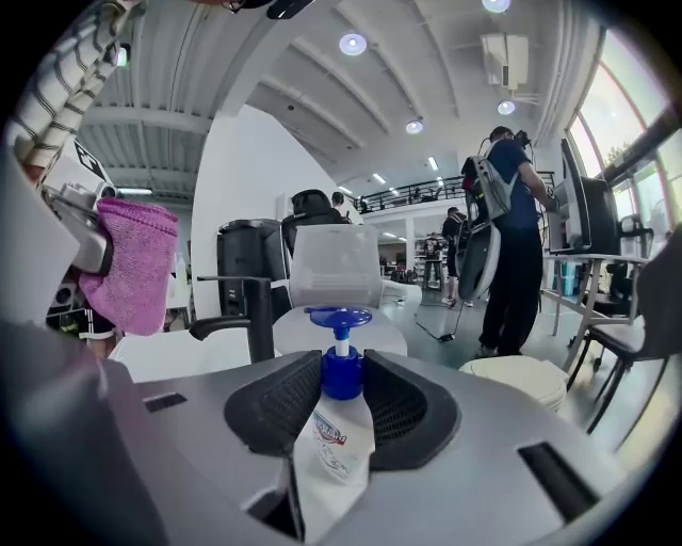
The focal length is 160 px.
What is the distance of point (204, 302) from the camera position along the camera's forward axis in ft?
3.936

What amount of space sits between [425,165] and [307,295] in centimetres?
715.8

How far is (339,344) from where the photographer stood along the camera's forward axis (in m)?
0.103

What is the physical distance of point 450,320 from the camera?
5.335ft

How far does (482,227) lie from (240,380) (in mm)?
1159

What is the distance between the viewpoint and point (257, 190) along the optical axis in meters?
2.227

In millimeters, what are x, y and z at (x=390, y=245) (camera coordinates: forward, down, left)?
(5840, -1057, -1821)

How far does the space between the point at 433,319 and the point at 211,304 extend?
2.342 m

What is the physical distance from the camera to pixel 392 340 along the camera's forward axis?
480 mm

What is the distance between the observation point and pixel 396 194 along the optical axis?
18.144 ft

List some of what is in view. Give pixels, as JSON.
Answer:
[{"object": "soap dispenser", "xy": [334, 444]}, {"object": "cloth", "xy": [132, 265]}]

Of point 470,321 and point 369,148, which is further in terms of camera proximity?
point 369,148

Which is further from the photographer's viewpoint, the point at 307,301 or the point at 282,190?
the point at 282,190

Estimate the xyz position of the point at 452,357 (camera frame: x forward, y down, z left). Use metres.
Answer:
(0.927, 0.588, -0.775)

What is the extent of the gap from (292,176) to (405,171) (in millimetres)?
5212

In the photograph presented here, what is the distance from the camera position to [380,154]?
207.66 inches

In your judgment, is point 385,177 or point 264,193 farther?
point 385,177

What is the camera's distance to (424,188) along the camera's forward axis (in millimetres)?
4886
